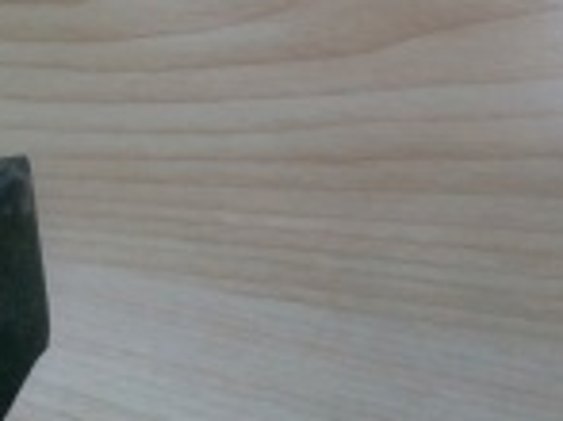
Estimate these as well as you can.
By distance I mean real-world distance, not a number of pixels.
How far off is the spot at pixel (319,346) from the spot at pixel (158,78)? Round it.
3 in
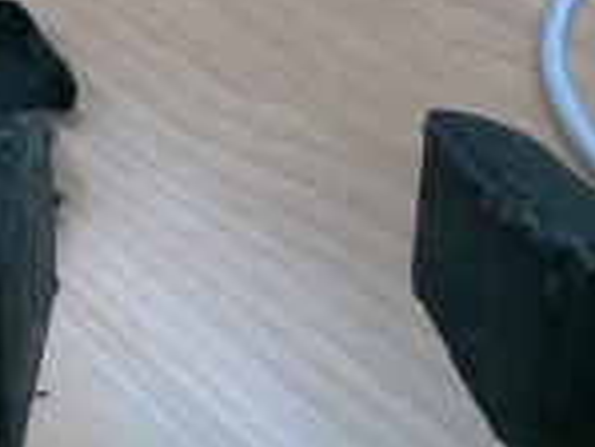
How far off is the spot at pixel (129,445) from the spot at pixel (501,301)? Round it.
4 in
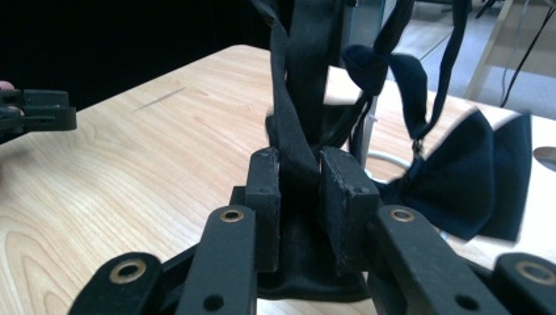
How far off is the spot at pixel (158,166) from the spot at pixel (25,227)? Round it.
5 in
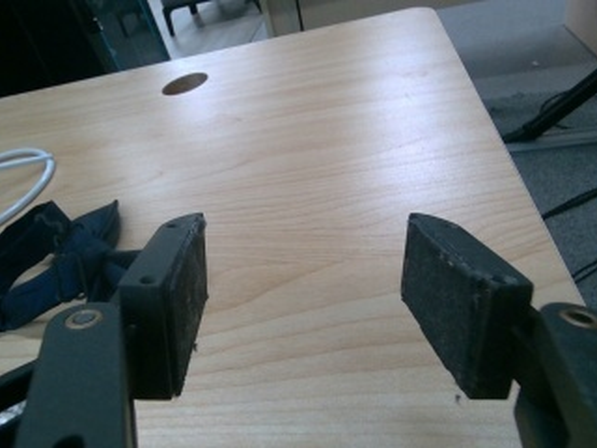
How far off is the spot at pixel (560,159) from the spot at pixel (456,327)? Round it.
53 in
